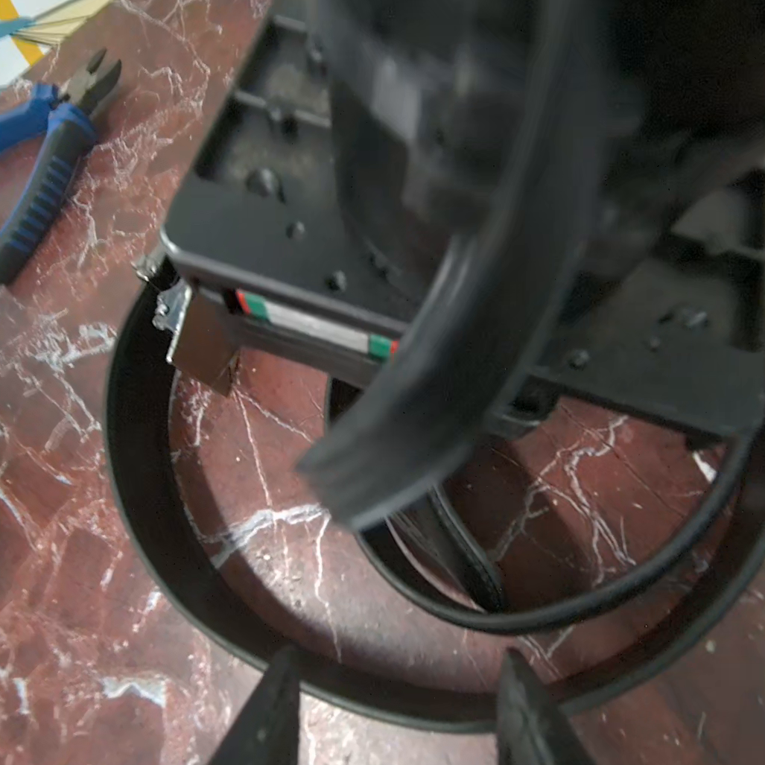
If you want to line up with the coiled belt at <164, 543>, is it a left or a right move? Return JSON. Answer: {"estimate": "left"}
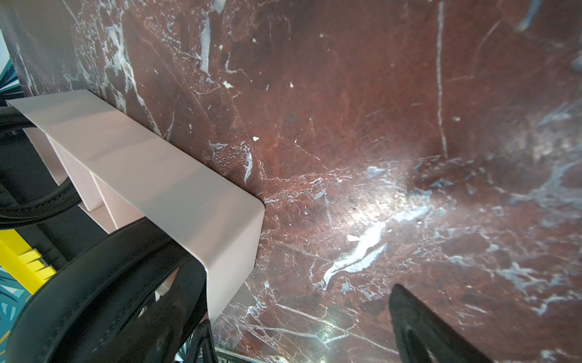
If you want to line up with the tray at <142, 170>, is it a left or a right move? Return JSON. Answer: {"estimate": "left"}
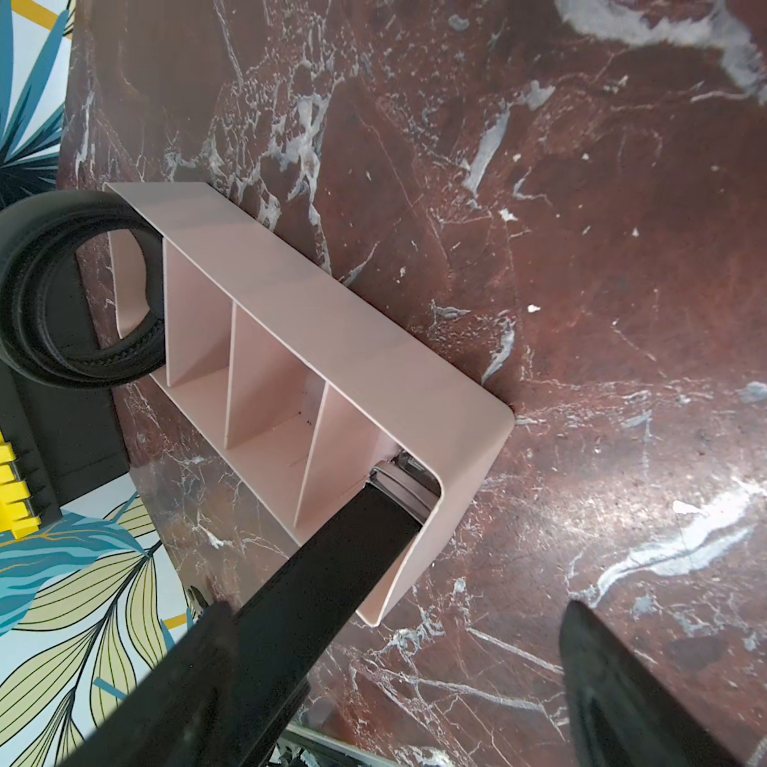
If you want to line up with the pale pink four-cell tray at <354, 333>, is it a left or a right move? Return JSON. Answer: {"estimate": "left"}
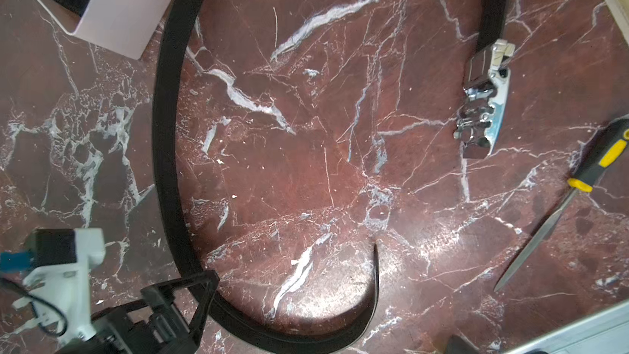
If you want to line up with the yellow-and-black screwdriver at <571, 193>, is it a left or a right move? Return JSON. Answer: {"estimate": "right"}
